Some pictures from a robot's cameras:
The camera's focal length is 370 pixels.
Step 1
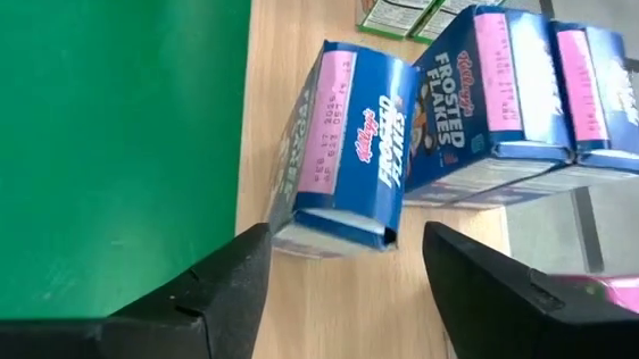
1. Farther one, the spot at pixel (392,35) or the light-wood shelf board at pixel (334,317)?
The spot at pixel (392,35).
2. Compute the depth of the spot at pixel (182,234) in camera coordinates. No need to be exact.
Around 26 centimeters.
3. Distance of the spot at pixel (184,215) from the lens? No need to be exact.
Around 27 centimeters.
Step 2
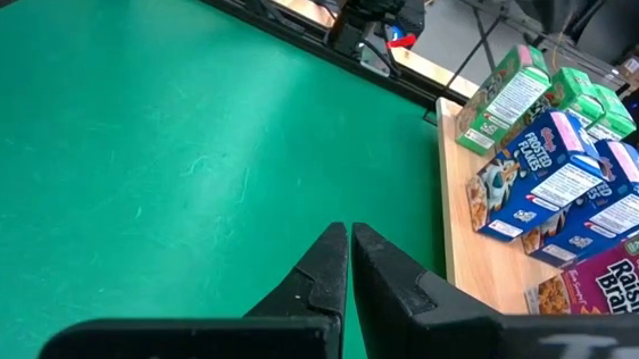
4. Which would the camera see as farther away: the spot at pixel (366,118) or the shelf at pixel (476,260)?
The spot at pixel (366,118).
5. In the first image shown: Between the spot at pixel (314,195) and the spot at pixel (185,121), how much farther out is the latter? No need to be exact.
Around 16 centimeters.
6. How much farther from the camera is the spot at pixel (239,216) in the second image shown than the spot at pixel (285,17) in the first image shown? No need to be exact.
6 centimeters.
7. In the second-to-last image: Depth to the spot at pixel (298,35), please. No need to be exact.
Around 28 centimeters.
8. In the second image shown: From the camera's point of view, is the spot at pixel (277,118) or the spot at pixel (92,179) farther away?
The spot at pixel (277,118).
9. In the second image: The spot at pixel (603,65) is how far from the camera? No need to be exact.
Around 393 centimeters.
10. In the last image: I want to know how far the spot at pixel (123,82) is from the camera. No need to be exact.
Around 39 centimeters.
